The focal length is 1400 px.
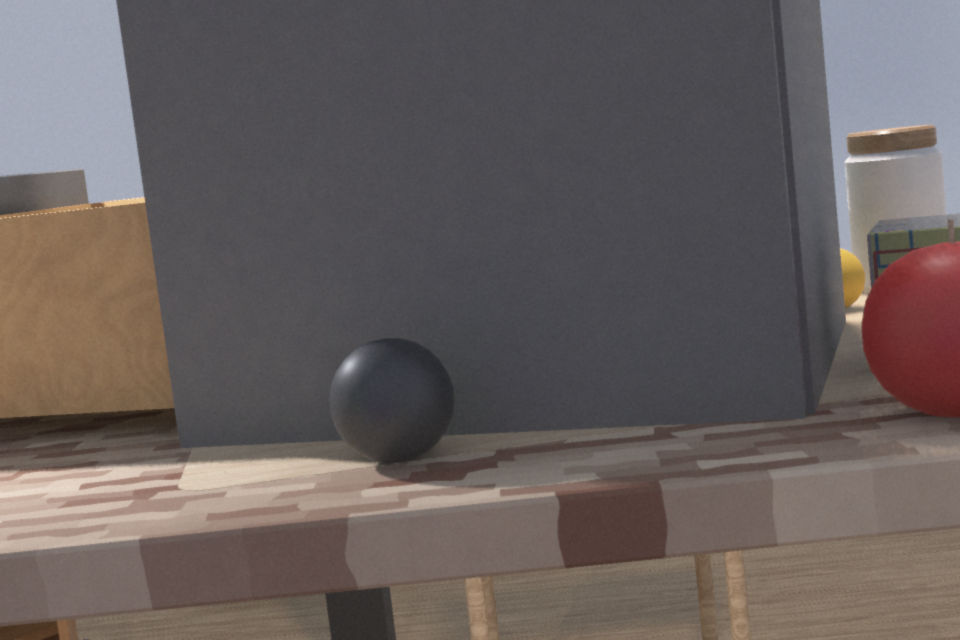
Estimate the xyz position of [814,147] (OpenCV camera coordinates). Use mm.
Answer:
(179, -92, 749)

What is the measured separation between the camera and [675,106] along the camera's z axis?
629 mm

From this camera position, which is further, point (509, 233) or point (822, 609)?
point (822, 609)

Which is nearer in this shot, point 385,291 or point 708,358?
point 708,358

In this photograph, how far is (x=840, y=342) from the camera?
2.702ft

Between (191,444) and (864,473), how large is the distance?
1.159 feet

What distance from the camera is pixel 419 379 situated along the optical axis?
2.018 feet

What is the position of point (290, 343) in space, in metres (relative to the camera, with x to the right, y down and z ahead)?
(-0.095, 0.012, 0.704)

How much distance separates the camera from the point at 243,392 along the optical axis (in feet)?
2.350

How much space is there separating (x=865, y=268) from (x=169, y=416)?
501 mm

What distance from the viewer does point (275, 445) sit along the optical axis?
711 mm

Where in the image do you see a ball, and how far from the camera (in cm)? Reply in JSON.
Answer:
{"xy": [391, 400], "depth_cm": 61.0}

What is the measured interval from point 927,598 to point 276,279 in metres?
2.499

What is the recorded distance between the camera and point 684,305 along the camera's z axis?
0.641 m

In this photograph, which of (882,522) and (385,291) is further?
(385,291)

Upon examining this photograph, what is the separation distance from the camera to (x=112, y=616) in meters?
3.411

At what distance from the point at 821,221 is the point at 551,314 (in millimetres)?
187

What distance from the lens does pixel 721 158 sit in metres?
0.626
